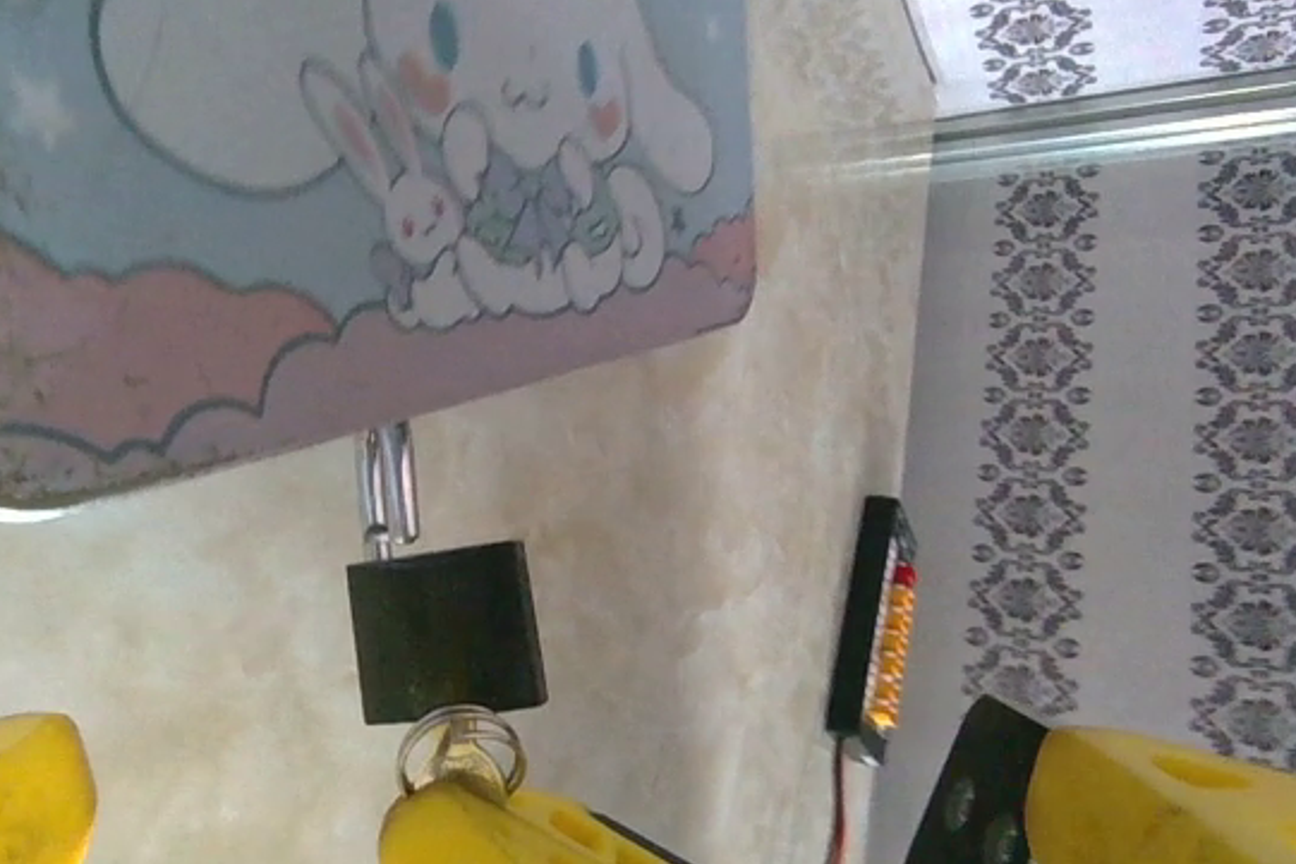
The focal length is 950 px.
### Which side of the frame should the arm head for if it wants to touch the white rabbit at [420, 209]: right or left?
left

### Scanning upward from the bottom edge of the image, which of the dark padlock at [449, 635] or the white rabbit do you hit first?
the dark padlock

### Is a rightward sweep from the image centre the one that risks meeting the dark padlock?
no

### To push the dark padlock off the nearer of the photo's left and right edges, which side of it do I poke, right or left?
right

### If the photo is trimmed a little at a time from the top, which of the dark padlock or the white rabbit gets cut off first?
the white rabbit

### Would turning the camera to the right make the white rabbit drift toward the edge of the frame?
yes

